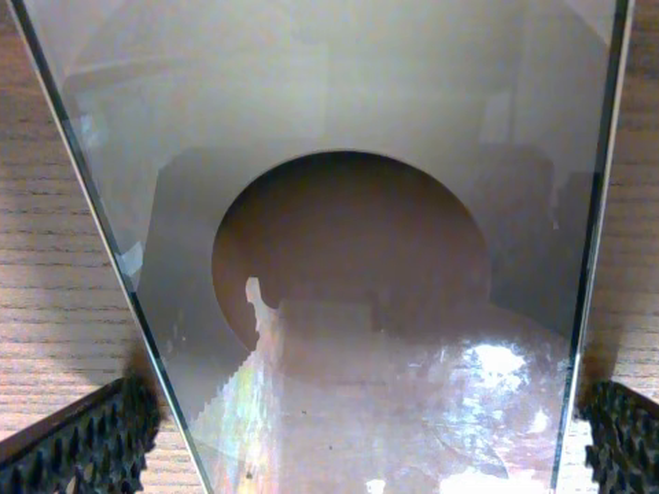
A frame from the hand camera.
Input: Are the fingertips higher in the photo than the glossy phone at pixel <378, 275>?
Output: No.
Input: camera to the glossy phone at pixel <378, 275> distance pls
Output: About 7.6 centimetres.
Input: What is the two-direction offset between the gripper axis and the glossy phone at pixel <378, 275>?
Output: Translate 0.1 centimetres right and 3.5 centimetres up.
